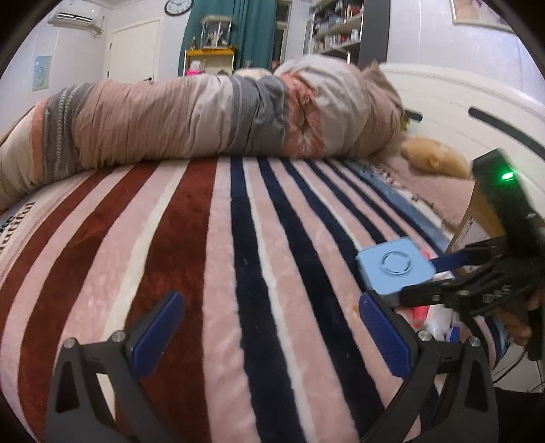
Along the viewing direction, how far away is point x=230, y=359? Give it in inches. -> Roughly 5.5 in.
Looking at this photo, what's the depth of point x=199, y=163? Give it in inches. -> Roughly 18.7 in.
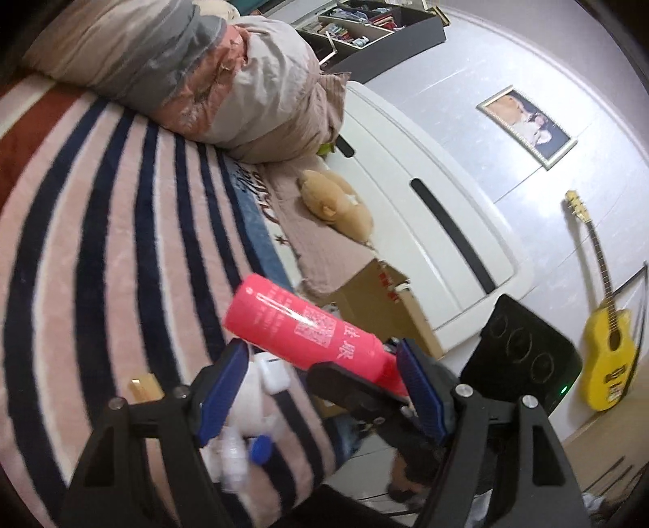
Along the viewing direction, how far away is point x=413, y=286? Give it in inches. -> Roughly 32.9 in.
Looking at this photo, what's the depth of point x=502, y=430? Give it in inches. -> Roughly 2.4 in.
